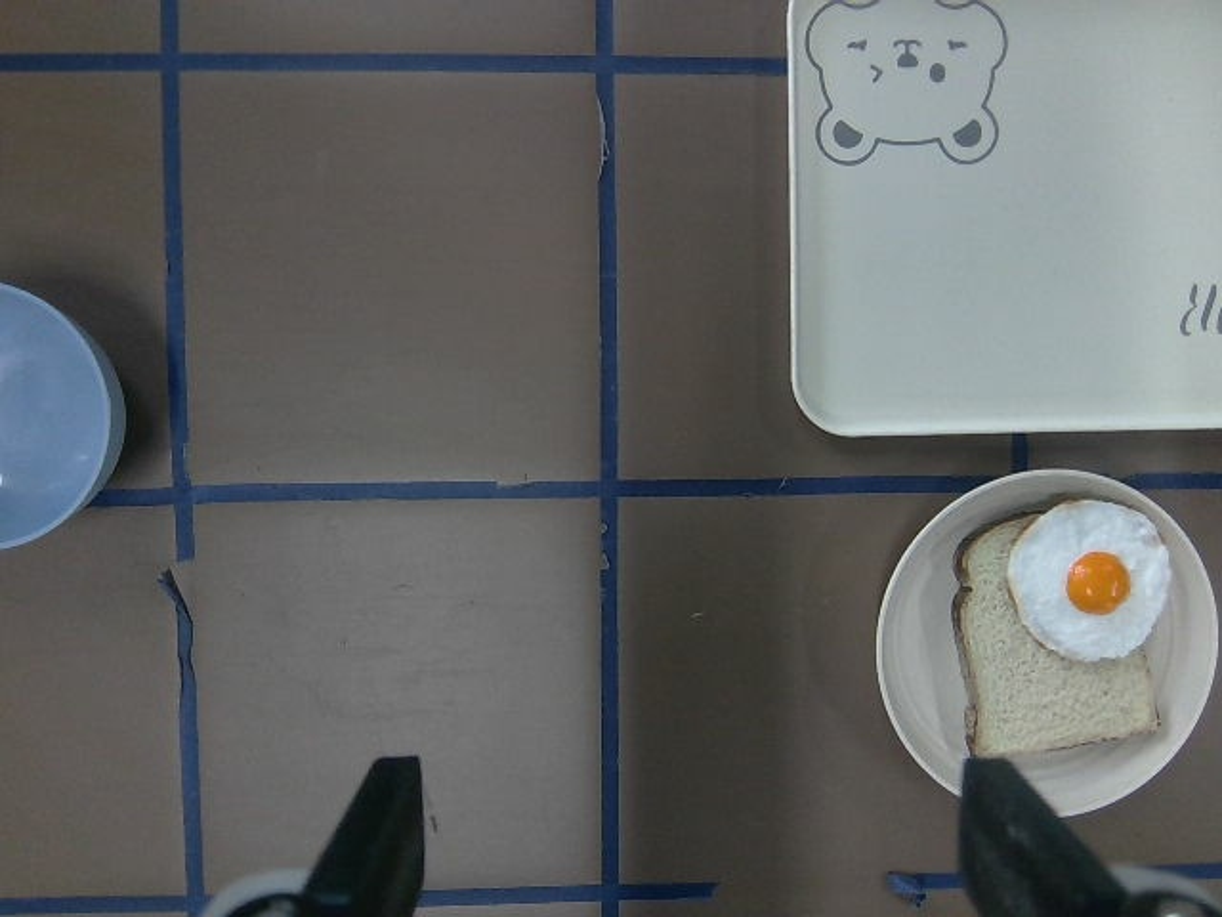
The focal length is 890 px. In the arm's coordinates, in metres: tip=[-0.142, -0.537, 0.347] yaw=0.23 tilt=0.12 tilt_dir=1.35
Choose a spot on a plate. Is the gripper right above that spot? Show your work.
Plate: at (1079, 782)
Going straight down, the gripper lands at: (612, 558)
Offset right in the image ≈ 0.265 m
Offset up in the image ≈ -0.134 m
Image right, in the arm's axes = (cos(yaw), sin(yaw)) = (cos(0.23), sin(0.23)) = (0.974, 0.228)
Image up, in the arm's axes = (-sin(yaw), cos(yaw)) = (-0.228, 0.974)
Move = offset right · image right + offset up · image up = 0.265 · (0.974, 0.228) + (-0.134) · (-0.228, 0.974) = (0.289, -0.070) m
Goal = tip + move = (-0.142, -0.537) + (0.289, -0.070) = (0.147, -0.607) m
Length of the move = √(0.289² + (-0.070)²) = 0.297 m
Lined up (within 0.02 m)? 0.297 ≥ 0.02, so no
